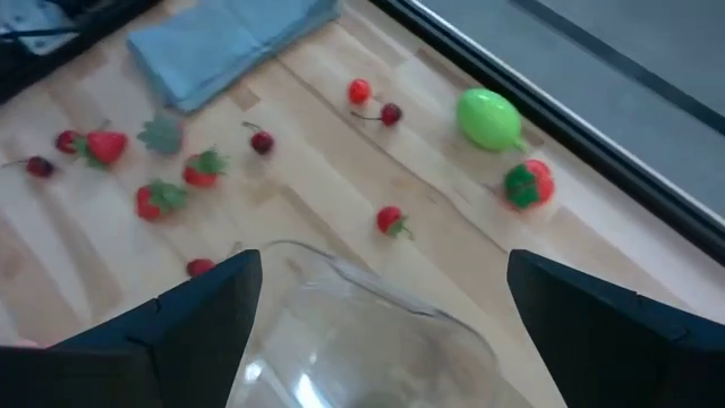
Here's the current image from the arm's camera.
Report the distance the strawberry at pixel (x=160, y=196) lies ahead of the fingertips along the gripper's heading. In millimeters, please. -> ~230 millimeters
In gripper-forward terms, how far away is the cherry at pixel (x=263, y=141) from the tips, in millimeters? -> ~269 millimeters
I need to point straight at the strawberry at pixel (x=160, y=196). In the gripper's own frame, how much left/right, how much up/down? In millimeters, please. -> 200 millimeters to the left; 61 millimeters down
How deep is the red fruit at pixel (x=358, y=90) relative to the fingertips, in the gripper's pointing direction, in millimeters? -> ~305 millimeters
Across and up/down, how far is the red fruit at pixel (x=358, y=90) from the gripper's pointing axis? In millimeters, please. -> 13 millimeters to the left; 29 millimeters up
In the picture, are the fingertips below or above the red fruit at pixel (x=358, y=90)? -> below
